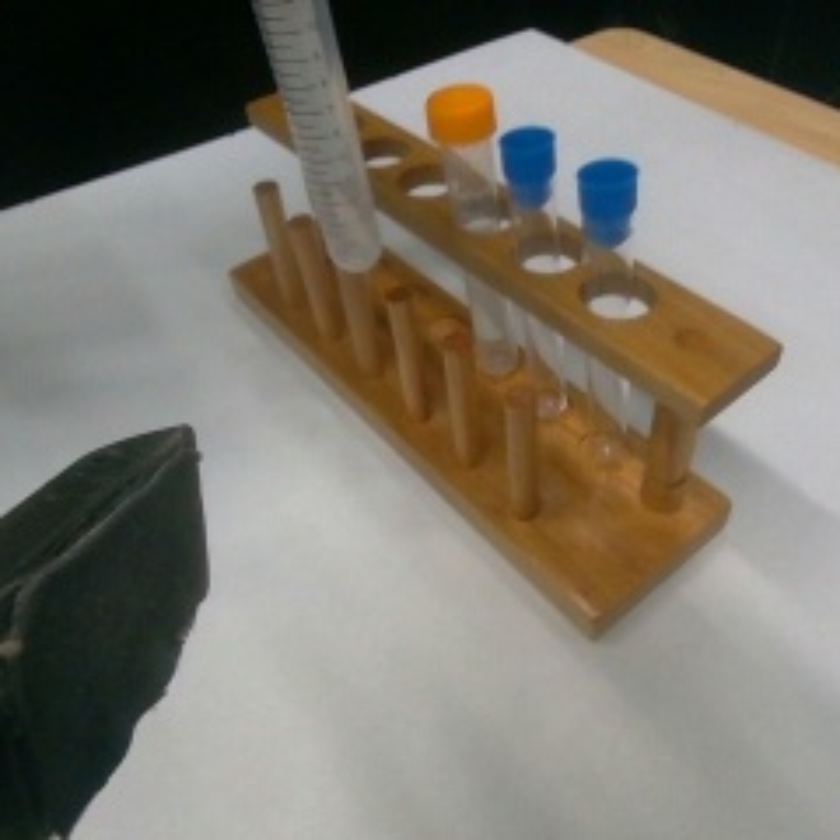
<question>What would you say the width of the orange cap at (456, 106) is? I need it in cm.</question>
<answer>Around 2.0 centimeters, I'd say.</answer>
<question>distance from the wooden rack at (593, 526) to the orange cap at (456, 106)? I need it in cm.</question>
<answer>Straight line: 13.9 centimeters.</answer>
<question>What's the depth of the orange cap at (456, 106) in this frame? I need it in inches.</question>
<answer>8.8 inches from the camera.</answer>
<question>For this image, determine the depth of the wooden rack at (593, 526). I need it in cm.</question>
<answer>Close to 25.3 centimeters.</answer>
